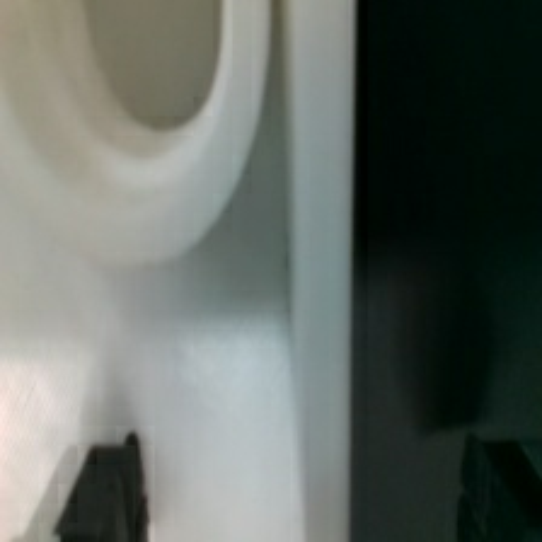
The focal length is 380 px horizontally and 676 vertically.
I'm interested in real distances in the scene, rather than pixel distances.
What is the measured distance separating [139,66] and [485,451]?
8.1 centimetres

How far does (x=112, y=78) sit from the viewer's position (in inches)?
2.96

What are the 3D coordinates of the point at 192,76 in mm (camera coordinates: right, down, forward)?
(-16, -21, 76)

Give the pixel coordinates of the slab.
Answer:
(218,364)

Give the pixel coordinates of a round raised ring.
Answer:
(206, 146)

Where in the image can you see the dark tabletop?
(448, 243)

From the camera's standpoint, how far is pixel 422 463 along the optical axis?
0.323 ft

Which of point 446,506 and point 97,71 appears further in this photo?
point 446,506

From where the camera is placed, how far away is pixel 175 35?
0.074 metres

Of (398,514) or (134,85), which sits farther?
(398,514)

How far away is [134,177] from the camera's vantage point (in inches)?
2.78

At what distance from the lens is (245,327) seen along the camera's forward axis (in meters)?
0.087

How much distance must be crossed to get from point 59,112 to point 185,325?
0.112 ft

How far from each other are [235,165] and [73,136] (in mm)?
30

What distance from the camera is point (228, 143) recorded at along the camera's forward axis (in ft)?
0.220

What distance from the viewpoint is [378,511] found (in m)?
0.101

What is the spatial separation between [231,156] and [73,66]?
0.031 m

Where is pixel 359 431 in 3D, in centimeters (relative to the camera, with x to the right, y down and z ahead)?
(2.1, 2.3, 9.5)

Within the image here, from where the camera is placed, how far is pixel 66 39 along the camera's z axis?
0.231 ft
